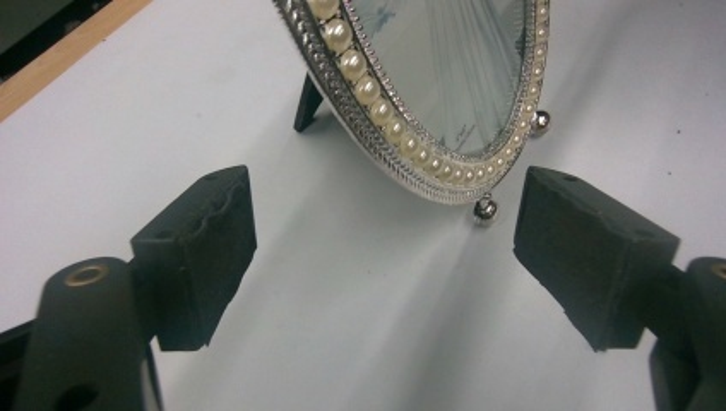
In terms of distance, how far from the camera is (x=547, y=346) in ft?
0.445

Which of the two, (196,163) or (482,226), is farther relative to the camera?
(196,163)

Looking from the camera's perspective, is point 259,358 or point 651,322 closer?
point 651,322

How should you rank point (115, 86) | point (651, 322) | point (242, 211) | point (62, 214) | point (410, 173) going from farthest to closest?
point (115, 86), point (62, 214), point (410, 173), point (242, 211), point (651, 322)

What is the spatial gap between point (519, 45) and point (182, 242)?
150mm

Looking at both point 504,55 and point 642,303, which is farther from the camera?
point 504,55

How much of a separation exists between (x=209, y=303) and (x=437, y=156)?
3.32 inches

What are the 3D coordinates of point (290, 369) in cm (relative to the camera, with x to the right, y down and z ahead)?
(-2.9, 6.5, 14.7)

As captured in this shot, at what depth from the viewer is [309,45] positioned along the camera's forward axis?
0.097 metres

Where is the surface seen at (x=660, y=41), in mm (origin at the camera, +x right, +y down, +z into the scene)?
(161, -89, 200)

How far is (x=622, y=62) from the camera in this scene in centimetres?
19.8

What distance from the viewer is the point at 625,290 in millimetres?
72

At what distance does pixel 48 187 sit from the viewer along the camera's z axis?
0.741ft

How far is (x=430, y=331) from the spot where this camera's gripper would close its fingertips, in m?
0.069

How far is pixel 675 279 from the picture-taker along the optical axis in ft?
0.228

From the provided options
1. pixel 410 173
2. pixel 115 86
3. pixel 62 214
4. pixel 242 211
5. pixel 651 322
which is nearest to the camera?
pixel 651 322

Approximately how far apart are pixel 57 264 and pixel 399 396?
0.618 ft

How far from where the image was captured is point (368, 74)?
0.105 meters

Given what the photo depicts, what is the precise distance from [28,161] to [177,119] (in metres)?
0.104

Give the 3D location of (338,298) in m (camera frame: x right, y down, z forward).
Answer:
(-0.011, 0.040, 0.159)

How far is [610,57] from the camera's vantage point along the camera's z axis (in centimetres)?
20.1

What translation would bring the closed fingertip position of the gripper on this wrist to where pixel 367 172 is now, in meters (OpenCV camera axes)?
(-0.003, -0.013, 0.083)

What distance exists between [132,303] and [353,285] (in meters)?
0.106

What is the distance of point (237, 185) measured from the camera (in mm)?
95

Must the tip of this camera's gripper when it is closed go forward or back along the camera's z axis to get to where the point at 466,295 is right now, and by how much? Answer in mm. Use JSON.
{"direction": "forward", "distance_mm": 43}

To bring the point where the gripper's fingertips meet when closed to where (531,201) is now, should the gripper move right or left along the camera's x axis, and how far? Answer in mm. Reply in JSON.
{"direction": "right", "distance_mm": 39}

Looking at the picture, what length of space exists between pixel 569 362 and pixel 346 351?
8.2cm
